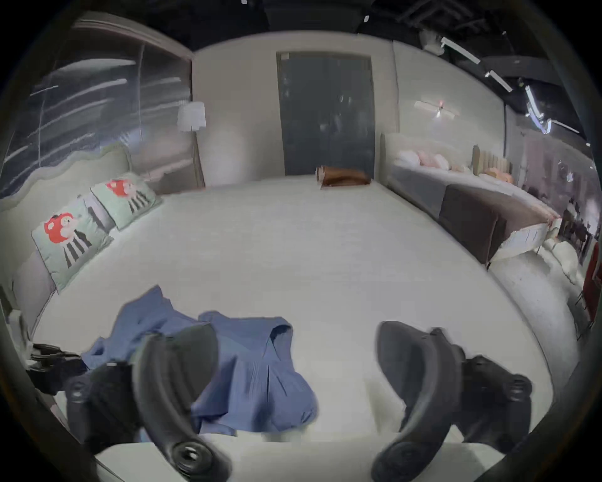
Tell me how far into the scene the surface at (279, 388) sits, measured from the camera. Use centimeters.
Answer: 14.2 cm
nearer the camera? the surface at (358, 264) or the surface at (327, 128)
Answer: The surface at (358, 264)
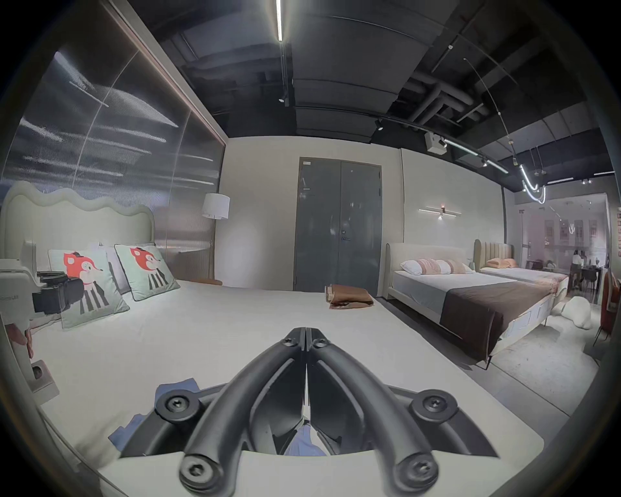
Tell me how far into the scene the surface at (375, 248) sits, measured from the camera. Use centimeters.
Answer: 301.7 cm
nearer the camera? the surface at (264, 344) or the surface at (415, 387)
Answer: The surface at (415, 387)
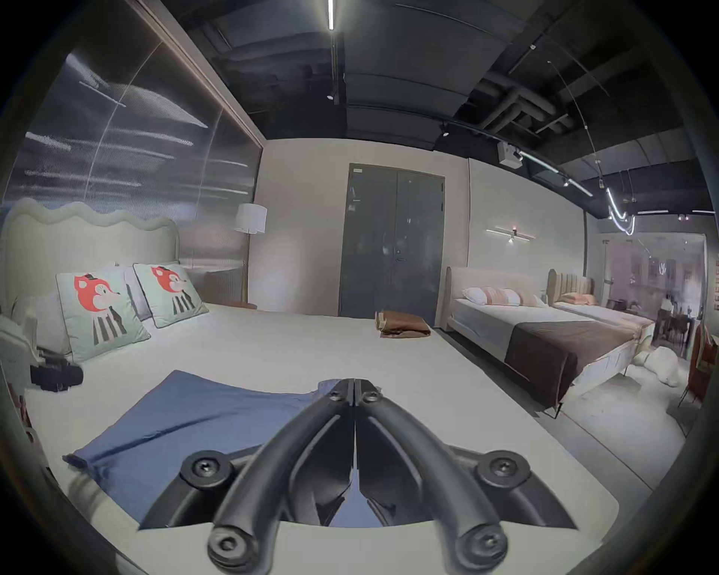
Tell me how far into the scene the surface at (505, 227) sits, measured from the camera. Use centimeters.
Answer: 294.7 cm
